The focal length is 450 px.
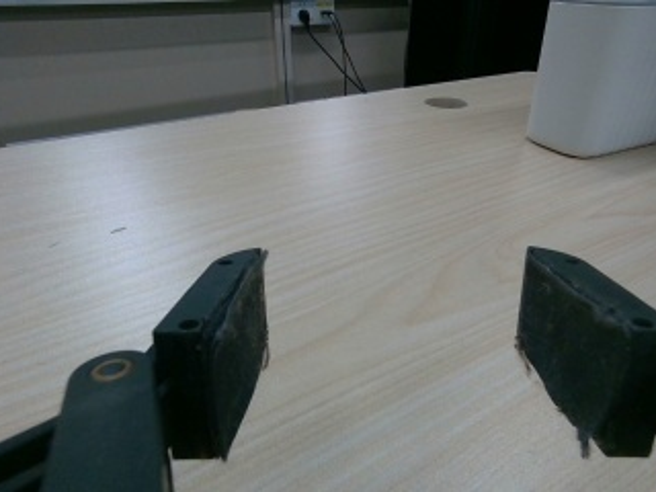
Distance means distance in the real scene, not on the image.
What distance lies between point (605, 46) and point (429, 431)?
30.1 centimetres

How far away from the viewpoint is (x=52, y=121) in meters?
1.366

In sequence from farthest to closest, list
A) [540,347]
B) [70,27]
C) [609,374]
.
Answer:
[70,27], [540,347], [609,374]

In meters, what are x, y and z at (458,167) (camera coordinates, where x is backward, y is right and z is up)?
(-0.336, 0.101, 0.061)

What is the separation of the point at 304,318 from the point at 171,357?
12.6 cm

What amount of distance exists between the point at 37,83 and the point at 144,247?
1357 mm

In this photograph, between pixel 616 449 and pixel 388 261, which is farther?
pixel 388 261

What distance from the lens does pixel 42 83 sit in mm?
1303

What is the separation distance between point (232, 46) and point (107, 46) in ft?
1.208

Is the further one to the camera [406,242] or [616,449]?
[406,242]

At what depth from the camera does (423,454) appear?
0.450 ft

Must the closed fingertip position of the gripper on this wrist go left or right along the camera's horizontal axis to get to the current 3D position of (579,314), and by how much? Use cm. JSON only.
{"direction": "right", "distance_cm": 2.6}

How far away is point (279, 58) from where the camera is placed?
5.100 ft

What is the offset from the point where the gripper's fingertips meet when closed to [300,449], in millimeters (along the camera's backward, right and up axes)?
(-29, -27, -58)

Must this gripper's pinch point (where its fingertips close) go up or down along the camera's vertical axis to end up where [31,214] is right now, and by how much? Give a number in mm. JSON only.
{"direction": "up", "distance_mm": 26}

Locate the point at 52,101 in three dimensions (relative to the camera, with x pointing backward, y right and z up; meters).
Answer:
(-1.338, -0.801, 0.422)

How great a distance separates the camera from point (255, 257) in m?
0.096

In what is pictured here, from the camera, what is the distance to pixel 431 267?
0.223 meters

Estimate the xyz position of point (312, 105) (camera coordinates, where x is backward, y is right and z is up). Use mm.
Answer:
(-489, -16, 154)

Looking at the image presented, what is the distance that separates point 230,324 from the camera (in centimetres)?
7.7

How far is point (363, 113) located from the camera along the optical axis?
46.0 centimetres

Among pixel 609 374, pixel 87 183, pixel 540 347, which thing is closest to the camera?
pixel 609 374

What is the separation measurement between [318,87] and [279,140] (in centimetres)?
138.3

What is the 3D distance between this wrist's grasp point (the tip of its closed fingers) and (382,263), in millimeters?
116

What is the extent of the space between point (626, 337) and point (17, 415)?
0.179 m

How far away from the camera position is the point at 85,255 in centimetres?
23.9

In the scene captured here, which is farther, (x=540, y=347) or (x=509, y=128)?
(x=509, y=128)
